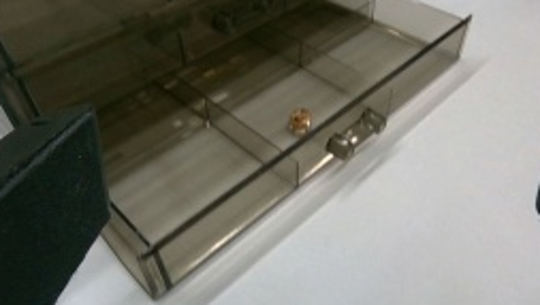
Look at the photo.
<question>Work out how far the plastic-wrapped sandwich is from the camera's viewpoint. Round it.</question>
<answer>no plastic-wrapped sandwich in this image</answer>
<question>Roughly how far is the spot at (x=5, y=161) from the spot at (x=178, y=171) in the actual scene? Round it.</question>
<answer>approximately 0.16 meters</answer>
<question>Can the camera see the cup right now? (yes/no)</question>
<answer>no</answer>
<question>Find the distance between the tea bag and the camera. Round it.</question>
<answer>can't see any tea bag</answer>
<question>What is the distance between the spot at (x=436, y=222) and the knob at pixel (x=353, y=135), measured point to point? Round it.</question>
<answer>approximately 0.05 meters</answer>
